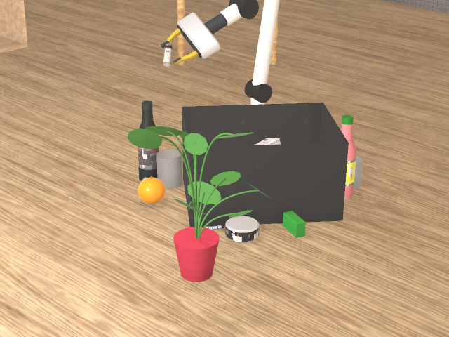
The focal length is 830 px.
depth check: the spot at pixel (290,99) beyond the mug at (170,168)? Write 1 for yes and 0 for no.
1
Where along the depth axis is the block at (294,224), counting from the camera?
The depth is 2.07 metres.
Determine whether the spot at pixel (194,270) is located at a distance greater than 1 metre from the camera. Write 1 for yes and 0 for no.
1
